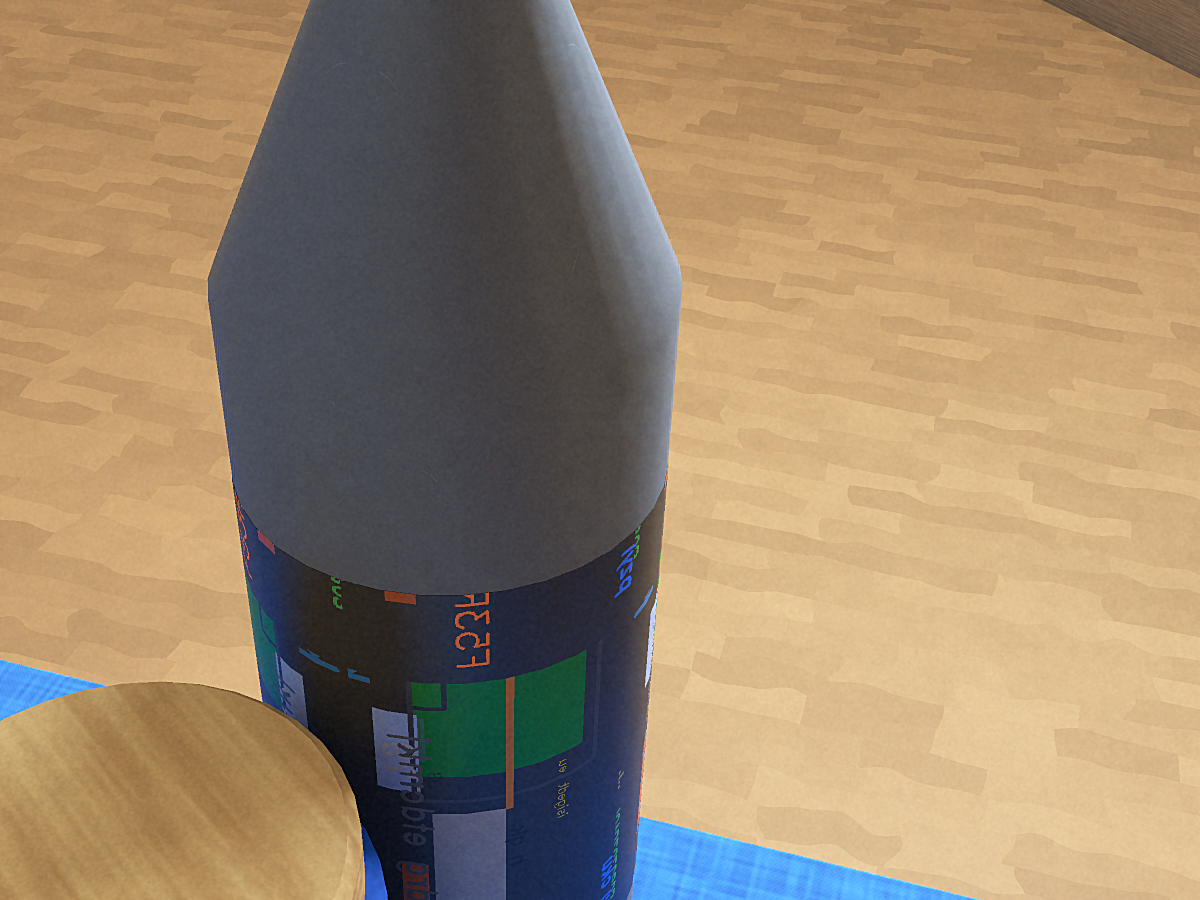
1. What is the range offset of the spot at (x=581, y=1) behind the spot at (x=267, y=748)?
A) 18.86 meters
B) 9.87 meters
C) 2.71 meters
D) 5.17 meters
C)
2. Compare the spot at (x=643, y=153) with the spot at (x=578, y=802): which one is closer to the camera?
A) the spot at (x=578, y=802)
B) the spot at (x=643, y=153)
A)
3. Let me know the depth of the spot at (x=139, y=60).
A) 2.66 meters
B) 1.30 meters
A)
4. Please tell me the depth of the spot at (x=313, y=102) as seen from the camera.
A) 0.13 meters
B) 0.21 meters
B)
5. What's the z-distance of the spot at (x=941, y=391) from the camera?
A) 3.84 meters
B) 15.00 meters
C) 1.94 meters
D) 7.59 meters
C)
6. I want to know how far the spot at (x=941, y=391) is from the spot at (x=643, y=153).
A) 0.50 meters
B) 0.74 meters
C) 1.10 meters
B)
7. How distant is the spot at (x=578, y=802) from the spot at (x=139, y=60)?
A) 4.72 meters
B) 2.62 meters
B)
